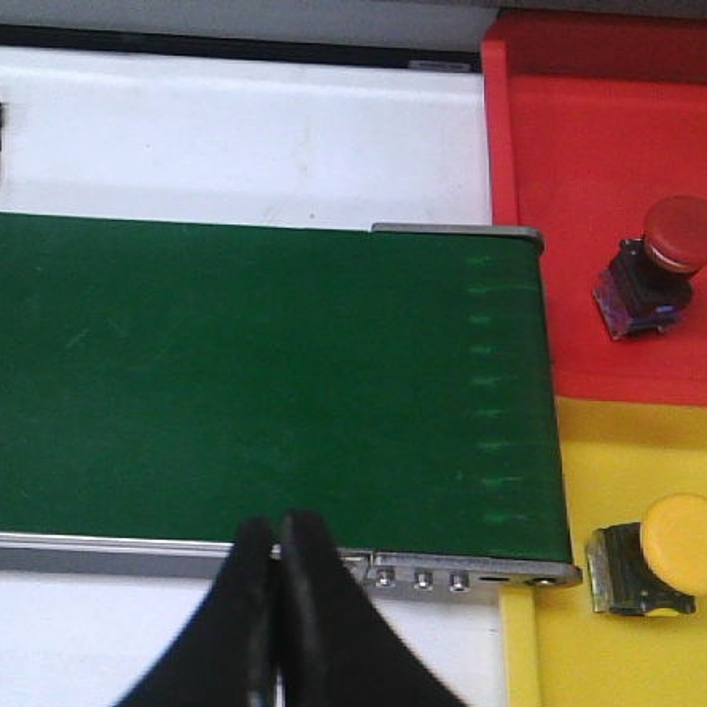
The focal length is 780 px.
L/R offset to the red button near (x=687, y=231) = 0.180 meters to the right.
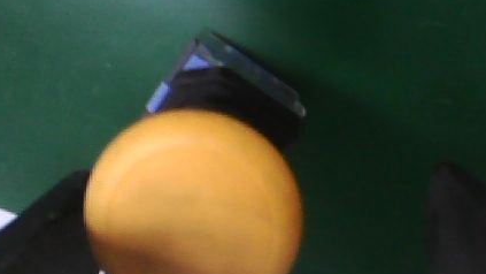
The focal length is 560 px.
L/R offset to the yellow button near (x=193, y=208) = 0.013 meters to the left.
